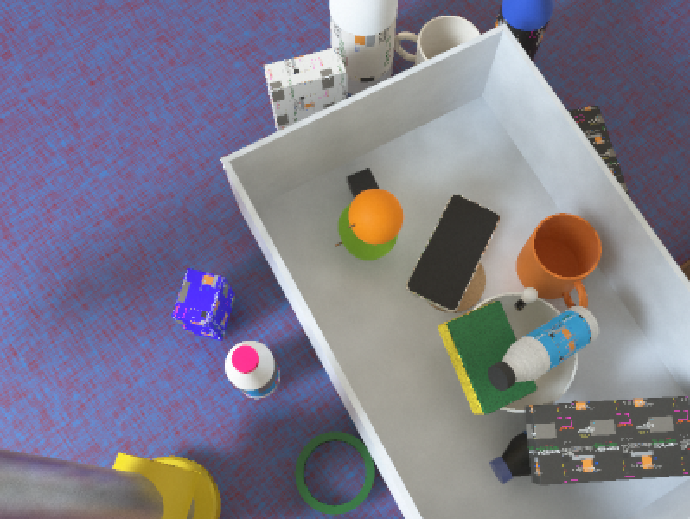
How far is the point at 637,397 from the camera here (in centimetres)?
97.5

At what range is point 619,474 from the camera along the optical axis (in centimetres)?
85.5

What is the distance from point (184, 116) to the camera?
1104mm

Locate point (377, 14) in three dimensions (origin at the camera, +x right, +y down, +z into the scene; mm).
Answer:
(41, -305, 926)

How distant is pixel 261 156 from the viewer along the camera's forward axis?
3.045ft

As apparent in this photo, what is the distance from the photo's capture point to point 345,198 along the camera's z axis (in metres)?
1.06

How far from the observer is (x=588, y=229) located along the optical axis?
94.8 centimetres

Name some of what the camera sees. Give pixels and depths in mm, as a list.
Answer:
- box (305, 85): 938 mm
- bottle (364, 4): 901 mm

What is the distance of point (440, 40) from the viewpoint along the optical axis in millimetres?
1104

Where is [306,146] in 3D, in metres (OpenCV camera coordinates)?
(-0.048, -0.146, 0.964)

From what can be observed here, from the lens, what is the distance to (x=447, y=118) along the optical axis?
1.10 m
